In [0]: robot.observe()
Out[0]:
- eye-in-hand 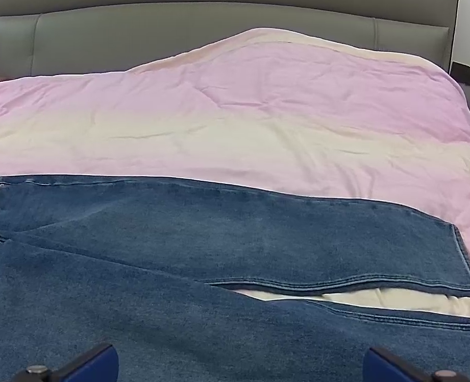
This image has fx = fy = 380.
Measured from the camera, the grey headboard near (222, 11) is 1.240 m away.
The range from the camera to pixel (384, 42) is 1.206 m.
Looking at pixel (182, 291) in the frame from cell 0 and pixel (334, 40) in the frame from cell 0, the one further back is pixel (334, 40) in the frame from cell 0.
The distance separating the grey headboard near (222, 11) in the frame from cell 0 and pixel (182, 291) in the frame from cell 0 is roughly 1.133 m.
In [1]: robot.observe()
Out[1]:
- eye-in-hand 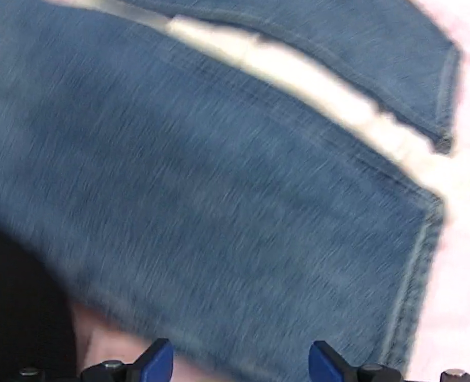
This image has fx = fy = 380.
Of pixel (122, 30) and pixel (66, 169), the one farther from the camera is pixel (122, 30).
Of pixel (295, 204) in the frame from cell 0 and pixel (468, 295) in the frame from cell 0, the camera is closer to pixel (468, 295) in the frame from cell 0.
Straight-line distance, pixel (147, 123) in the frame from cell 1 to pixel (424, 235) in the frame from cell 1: 0.193 m.
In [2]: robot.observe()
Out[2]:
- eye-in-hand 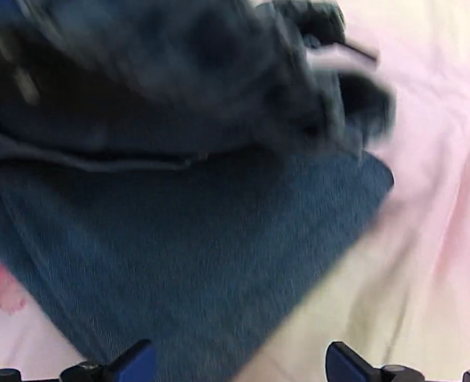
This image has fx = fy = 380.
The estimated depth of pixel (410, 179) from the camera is 0.245 m.
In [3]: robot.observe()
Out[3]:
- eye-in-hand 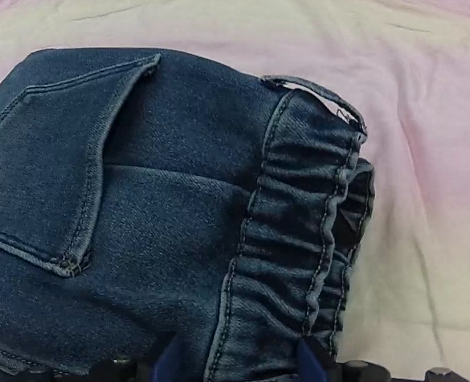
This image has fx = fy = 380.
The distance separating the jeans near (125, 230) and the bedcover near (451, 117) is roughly 0.268 m.
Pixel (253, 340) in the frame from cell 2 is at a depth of 0.183 m.
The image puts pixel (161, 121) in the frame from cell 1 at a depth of 0.226 m.
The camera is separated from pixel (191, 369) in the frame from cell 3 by 0.114 m.
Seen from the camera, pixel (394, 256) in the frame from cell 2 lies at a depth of 0.212 m.
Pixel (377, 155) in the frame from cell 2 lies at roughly 0.258 m from the camera.
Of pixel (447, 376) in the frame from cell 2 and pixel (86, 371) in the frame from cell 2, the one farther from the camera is pixel (447, 376) in the frame from cell 2.
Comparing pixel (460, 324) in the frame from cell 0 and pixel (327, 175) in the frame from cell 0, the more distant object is pixel (327, 175) in the frame from cell 0.
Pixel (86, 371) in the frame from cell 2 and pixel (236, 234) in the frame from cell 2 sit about 0.131 m from each other.
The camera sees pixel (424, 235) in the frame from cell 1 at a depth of 0.234 m.
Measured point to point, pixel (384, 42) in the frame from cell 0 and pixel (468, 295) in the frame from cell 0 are 1.038 m apart.
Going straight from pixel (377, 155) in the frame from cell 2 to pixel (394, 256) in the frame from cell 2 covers 0.080 m.
